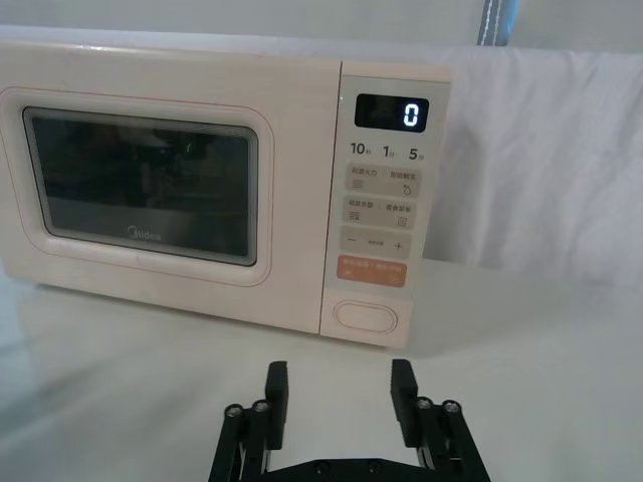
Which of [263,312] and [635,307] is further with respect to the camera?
[635,307]

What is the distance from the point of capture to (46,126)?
349mm

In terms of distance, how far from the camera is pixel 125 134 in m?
0.340

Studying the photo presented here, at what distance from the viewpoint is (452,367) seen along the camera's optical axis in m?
0.367

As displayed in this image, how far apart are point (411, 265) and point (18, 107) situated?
367mm

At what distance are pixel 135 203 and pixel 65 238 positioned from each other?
0.096m

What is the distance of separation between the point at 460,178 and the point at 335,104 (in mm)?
401

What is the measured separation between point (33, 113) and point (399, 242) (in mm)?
338

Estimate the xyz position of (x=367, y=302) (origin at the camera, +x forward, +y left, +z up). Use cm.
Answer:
(35.2, -4.1, -5.3)

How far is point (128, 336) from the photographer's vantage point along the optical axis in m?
0.368

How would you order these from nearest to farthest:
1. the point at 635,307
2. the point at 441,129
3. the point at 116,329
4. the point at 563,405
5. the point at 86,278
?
the point at 441,129
the point at 563,405
the point at 116,329
the point at 86,278
the point at 635,307

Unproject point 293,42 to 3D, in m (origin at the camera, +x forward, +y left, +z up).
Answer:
(0.569, 0.039, 0.290)

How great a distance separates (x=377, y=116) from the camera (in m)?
0.294

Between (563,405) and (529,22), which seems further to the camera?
(529,22)

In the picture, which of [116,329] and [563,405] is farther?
[116,329]

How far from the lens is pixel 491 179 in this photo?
24.56 inches

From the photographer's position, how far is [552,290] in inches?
20.49

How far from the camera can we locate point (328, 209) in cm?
32.8

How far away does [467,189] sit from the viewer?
639 millimetres

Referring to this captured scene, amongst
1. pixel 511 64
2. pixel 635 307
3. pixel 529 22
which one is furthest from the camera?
pixel 529 22

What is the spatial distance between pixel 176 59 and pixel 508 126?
48.8cm

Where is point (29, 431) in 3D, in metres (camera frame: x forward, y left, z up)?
(0.271, 0.201, -0.130)

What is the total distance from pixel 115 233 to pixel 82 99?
124 mm
